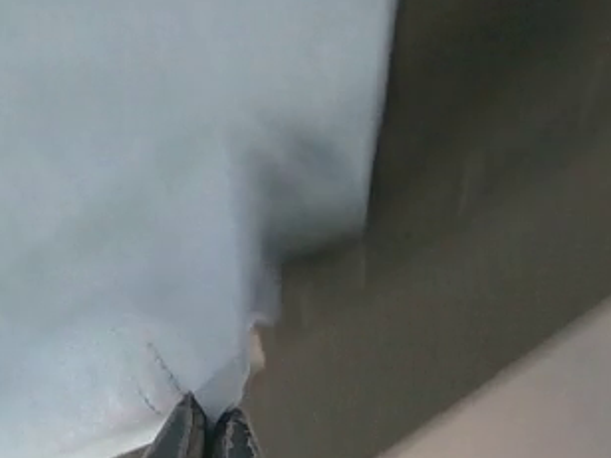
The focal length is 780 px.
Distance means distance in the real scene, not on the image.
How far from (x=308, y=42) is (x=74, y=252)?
77 mm

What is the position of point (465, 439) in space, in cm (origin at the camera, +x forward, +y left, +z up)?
(23.3, -4.8, -6.4)

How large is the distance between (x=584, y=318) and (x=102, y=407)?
13.8 cm

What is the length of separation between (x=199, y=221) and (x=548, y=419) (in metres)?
0.123

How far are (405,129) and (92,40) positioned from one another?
7.7 cm

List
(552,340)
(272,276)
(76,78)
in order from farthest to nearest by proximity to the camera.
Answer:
(552,340) → (272,276) → (76,78)

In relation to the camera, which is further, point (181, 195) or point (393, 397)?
point (393, 397)

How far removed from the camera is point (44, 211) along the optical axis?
189 millimetres

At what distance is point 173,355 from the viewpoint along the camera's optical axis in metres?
0.208

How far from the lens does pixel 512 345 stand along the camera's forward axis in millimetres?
222

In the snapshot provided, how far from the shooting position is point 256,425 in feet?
0.720

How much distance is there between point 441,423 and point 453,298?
0.137 ft

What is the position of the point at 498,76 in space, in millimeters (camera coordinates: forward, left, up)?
(197, -46, 36)

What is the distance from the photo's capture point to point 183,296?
202 millimetres

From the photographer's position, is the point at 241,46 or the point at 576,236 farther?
the point at 576,236

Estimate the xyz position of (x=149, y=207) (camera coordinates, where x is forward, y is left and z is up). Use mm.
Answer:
(193, 39, 5)

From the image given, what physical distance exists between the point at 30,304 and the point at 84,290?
0.57 inches

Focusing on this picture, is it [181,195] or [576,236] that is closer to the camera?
[181,195]

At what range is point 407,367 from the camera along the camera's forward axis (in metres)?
0.219

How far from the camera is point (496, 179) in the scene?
0.205 m

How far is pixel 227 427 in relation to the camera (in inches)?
4.85

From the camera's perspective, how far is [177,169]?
19.2 centimetres

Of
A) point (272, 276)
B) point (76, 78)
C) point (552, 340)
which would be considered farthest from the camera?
point (552, 340)
